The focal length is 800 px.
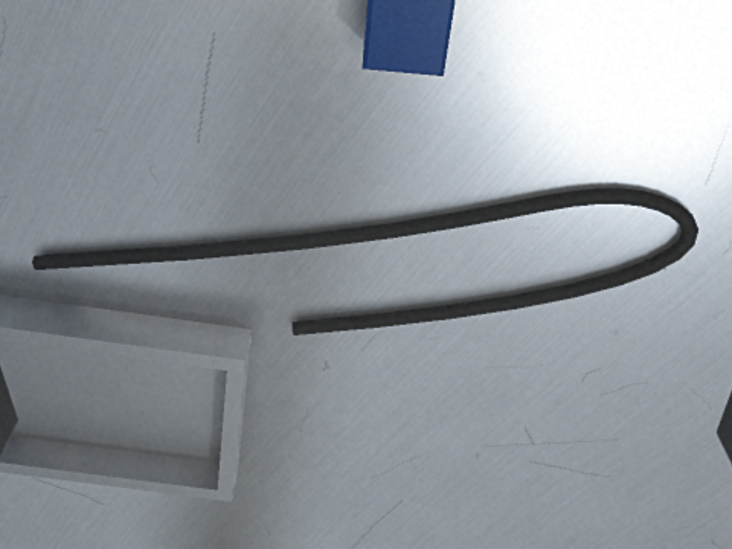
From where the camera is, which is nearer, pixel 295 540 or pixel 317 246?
pixel 317 246

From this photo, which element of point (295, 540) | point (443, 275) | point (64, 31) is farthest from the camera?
point (295, 540)

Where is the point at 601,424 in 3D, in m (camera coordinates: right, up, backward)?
(0.092, -0.059, -0.317)

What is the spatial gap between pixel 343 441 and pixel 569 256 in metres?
0.121

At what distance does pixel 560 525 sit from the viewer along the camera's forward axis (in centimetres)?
35.5

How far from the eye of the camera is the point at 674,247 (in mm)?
263

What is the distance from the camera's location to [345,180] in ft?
0.836

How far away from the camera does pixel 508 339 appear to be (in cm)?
29.2

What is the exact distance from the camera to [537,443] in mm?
324

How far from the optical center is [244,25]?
8.89 inches

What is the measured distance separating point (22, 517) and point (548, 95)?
11.60 inches

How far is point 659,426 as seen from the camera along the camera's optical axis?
0.317 metres

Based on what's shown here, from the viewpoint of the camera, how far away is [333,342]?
0.968ft

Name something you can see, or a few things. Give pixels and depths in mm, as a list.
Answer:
- cube (407,35): 205 mm
- tray (83,391): 309 mm

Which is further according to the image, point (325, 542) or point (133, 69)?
point (325, 542)

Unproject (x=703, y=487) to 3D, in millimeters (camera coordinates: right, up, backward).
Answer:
(141, -89, -338)

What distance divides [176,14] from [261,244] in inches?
3.05

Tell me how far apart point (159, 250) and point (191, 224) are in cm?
1.4
